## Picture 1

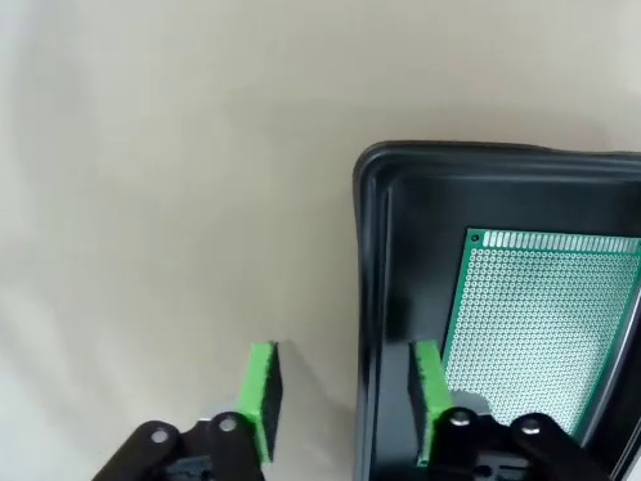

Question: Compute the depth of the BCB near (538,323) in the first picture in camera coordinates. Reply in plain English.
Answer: I'd say 6.6 in.

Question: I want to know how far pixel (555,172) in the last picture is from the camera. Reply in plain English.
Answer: The depth is 4.5 in.

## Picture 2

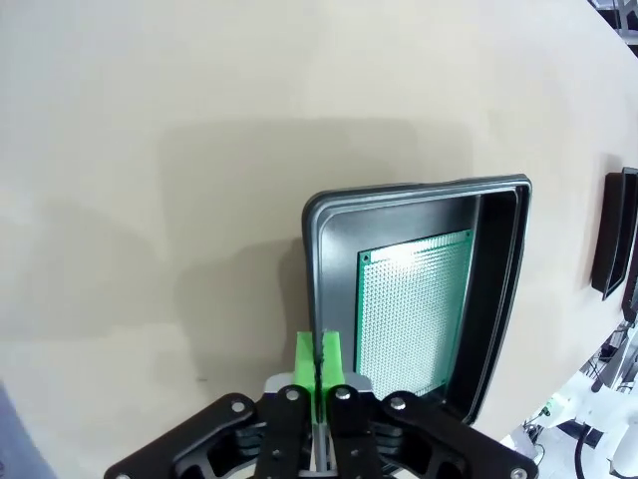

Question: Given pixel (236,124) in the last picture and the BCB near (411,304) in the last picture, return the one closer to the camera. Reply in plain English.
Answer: Looks like pixel (236,124) in the last picture.

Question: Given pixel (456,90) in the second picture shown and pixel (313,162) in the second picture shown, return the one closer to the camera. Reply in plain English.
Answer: Pixel (313,162) in the second picture shown is closer.

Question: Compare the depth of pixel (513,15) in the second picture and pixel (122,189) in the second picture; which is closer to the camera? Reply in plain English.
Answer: Going with pixel (122,189) in the second picture.

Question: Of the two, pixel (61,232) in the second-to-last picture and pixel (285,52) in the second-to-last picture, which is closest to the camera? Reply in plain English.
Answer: Pixel (285,52) in the second-to-last picture.

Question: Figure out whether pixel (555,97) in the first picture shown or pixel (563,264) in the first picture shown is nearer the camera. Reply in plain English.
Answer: The closer one is pixel (555,97) in the first picture shown.

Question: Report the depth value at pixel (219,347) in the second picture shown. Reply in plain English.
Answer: Approximately 6.9 in.

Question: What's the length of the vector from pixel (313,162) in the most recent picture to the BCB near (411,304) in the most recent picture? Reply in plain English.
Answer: 3.5 in

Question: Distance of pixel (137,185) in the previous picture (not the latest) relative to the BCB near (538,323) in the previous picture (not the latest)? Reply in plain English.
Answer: Straight line: 6.2 in.

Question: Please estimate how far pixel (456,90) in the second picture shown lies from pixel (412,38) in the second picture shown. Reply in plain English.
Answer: Just about 1.8 in.

